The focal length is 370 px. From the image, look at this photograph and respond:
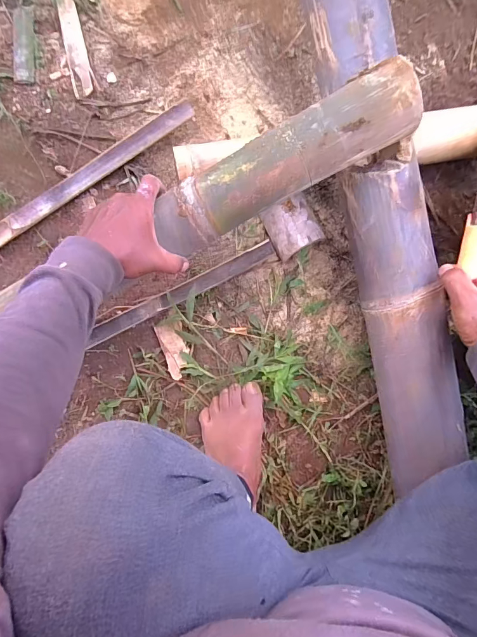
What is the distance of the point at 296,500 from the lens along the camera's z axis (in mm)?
581

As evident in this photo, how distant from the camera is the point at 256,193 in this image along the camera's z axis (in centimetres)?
41.4

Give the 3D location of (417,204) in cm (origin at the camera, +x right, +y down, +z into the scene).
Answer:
(21.7, -13.9, 45.9)

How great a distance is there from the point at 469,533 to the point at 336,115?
0.458 metres

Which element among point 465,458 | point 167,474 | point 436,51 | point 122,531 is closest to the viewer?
point 122,531

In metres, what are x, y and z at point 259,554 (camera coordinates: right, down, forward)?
(0.016, 0.185, 0.287)

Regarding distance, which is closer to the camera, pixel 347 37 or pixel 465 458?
pixel 347 37

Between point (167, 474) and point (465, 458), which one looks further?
point (465, 458)

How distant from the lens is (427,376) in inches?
18.33

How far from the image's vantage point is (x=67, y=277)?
0.347m

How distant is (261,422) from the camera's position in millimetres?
574

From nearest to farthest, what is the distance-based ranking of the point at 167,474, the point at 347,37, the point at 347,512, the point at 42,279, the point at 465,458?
the point at 167,474 < the point at 42,279 < the point at 347,37 < the point at 465,458 < the point at 347,512

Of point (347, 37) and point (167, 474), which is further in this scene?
point (347, 37)

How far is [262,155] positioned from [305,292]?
0.856ft

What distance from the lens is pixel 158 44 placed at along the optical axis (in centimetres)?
66.8

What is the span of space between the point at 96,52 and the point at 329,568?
2.880ft

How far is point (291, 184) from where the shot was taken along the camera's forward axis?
41.6 centimetres

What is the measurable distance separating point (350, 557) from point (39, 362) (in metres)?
0.386

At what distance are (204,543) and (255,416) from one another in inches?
13.34

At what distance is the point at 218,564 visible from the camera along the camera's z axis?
0.243 metres

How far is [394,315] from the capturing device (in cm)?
46.6

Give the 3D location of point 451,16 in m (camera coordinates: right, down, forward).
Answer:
(0.363, -0.514, 0.648)

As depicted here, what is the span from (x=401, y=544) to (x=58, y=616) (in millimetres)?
365
